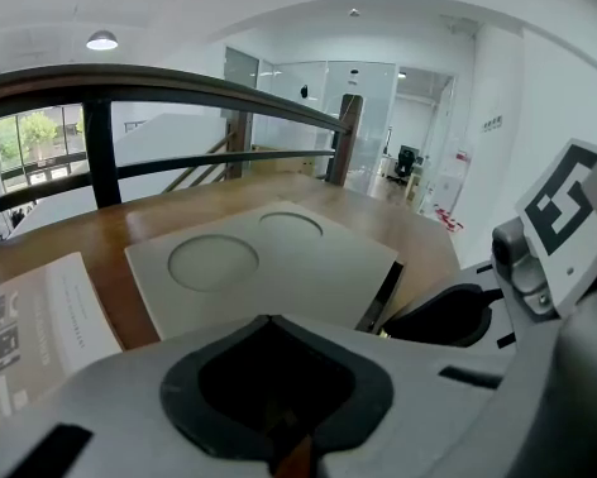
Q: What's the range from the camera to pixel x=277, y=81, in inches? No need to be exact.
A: 135 inches.
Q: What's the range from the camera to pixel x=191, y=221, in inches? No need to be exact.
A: 11 inches.
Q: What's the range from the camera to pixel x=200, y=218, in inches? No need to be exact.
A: 12 inches.
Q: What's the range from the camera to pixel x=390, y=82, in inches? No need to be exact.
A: 101 inches.
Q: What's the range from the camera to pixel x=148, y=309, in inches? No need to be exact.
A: 4 inches.
